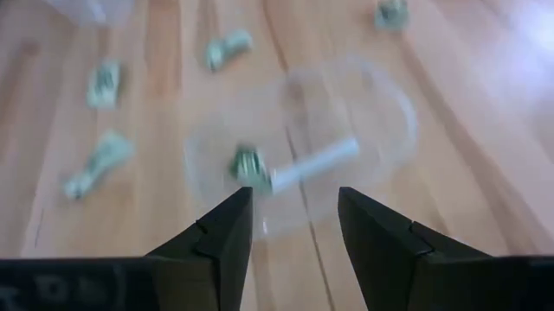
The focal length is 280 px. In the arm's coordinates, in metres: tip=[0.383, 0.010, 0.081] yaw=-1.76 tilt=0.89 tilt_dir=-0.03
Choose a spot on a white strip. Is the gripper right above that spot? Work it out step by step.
White strip: pixel (316, 162)
Where the gripper would land: (317, 248)
Offset right in the picture ≈ 0.003 m
Offset up in the picture ≈ 0.065 m
Picture right, in the arm's axes = (cos(yaw), sin(yaw)) = (cos(-1.76), sin(-1.76)) = (-0.188, -0.982)
Picture up, in the arm's axes = (-sin(yaw), cos(yaw)) = (0.982, -0.188)
Move = offset right · picture right + offset up · picture up = 0.003 · (-0.188, -0.982) + 0.065 · (0.982, -0.188) = (0.063, -0.015) m
New position = tip + move = (0.383, 0.010) + (0.063, -0.015) = (0.446, -0.005) m
Length of the move = √(0.063² + (-0.015)²) = 0.065 m
Lined up (within 0.02 m)? 0.065 ≥ 0.02, so no
